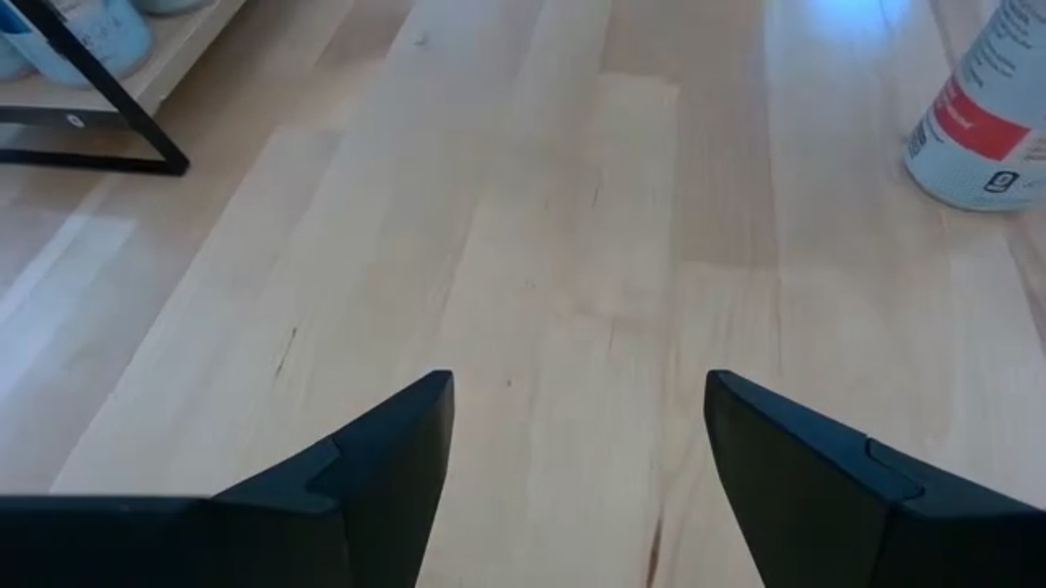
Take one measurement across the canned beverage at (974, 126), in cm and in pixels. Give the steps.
True span: about 6.8 cm
Edge pixels: (974, 43), (974, 209)
Span in pixels = 209 - 43 = 166 px
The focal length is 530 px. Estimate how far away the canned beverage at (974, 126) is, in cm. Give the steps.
Depth = focal length * true span / span in pixels = 530 * 6.8 / 166 = 21.7 cm
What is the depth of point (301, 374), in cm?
22.5
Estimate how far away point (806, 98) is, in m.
0.281
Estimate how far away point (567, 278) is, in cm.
23.7
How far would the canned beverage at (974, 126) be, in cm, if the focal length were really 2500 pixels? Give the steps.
Depth = focal length * true span / span in pixels = 2500 * 6.8 / 166 = 102.4 cm
